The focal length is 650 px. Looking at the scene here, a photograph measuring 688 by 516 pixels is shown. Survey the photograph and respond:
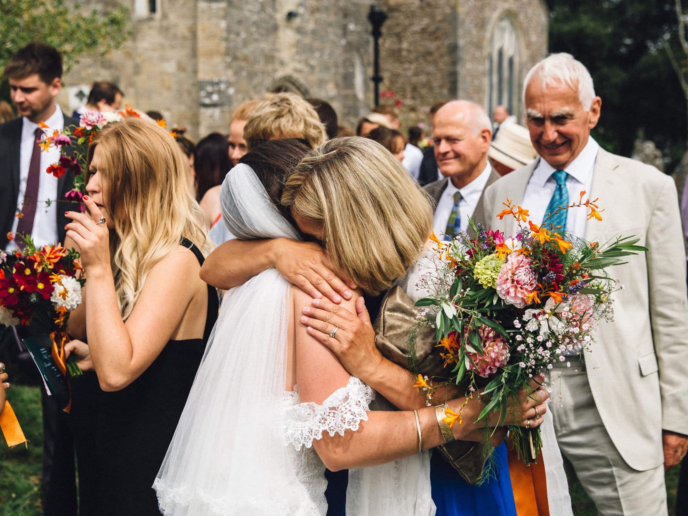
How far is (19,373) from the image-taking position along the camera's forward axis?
7.09m

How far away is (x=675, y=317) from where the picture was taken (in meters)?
2.83

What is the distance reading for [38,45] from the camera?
16.2 feet

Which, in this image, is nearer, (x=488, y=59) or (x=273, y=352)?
(x=273, y=352)

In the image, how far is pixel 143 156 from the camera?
2.59m

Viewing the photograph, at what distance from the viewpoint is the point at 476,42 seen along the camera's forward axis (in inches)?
809

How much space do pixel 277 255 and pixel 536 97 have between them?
5.43 feet

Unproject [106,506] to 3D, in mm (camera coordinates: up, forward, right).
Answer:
(-948, 2490, -907)

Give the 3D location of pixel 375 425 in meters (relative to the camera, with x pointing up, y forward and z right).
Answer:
(-0.50, 1.95, 0.09)

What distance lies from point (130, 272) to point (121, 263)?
10 cm

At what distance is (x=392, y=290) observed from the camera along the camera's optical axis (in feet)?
6.76

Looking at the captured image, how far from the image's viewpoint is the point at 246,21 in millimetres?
15024

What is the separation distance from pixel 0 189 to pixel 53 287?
2516mm

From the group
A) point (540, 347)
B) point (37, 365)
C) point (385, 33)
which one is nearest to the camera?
point (540, 347)

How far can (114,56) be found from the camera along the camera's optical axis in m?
14.9

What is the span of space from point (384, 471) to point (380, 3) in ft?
69.0

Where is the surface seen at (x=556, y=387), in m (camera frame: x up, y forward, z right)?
(-0.58, 2.93, 0.95)

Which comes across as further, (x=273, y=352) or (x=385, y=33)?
(x=385, y=33)

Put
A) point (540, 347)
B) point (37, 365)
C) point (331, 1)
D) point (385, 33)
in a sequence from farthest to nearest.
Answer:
point (385, 33), point (331, 1), point (37, 365), point (540, 347)

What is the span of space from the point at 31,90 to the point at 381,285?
395 cm

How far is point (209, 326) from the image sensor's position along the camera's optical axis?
2.71 m

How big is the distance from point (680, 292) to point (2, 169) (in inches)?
177

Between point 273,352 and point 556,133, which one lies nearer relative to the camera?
point 273,352
